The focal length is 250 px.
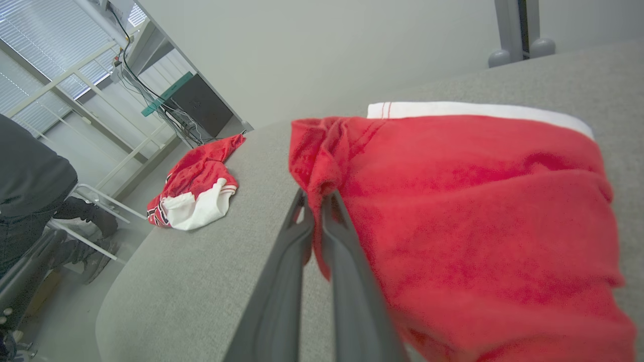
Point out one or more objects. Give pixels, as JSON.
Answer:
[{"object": "shorts", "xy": [478, 200]}, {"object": "seated person", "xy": [30, 185]}]

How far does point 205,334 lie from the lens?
0.22 meters

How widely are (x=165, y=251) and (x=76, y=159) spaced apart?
111.16 inches

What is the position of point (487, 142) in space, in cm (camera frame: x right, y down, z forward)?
(9.9, -2.1, 14.3)

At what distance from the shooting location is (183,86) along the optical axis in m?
1.89

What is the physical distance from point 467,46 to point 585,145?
46.5cm

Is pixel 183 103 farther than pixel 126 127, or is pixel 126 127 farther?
pixel 126 127

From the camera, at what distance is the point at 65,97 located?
2.14m

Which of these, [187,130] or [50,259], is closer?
[50,259]

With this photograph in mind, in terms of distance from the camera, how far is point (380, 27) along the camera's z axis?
53.4 cm

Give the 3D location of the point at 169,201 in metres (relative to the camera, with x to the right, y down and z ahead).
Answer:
(-0.218, 0.034, 0.352)

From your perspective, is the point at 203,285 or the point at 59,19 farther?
the point at 59,19

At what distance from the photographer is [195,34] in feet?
2.67

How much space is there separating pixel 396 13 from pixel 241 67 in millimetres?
550

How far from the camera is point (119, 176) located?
8.148 feet

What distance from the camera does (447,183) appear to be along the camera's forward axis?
0.413 ft

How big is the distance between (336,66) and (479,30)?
0.33 metres

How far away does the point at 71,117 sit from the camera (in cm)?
221.5
